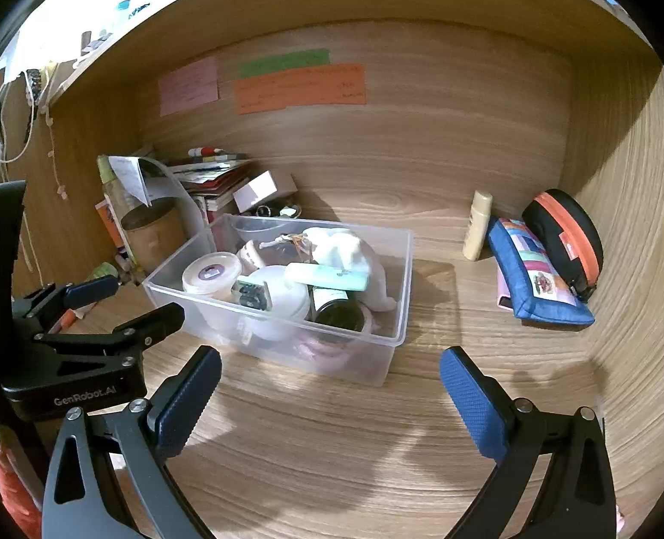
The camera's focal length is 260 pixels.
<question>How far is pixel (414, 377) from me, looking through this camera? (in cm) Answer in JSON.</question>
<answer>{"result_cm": 21.8}</answer>
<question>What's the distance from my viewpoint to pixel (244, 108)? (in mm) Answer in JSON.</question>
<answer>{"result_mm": 350}</answer>
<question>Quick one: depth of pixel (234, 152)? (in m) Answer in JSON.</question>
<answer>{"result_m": 0.398}</answer>
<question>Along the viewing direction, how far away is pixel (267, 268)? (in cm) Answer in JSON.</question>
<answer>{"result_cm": 24.4}</answer>
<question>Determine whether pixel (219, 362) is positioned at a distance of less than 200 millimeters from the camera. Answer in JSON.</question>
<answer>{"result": true}</answer>
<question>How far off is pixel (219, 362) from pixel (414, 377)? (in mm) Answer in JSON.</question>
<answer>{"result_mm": 180}</answer>
